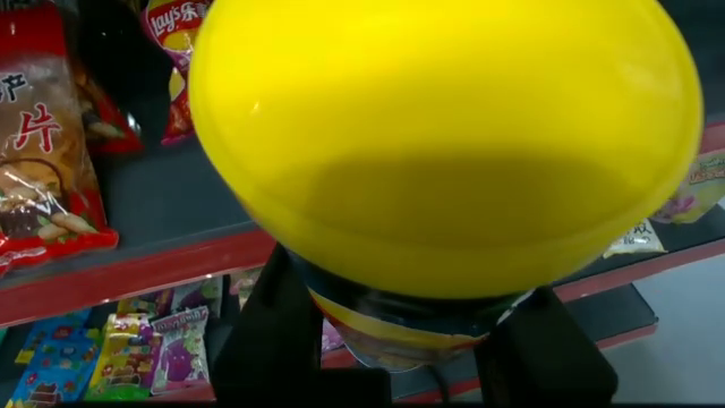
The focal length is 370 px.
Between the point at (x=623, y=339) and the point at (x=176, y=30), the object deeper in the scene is the point at (x=623, y=339).
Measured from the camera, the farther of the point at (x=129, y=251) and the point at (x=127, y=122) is the point at (x=127, y=122).
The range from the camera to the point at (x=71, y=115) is 39.5 cm.
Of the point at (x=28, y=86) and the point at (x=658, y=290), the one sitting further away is the point at (x=658, y=290).
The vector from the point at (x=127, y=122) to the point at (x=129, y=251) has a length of 20.2 cm.
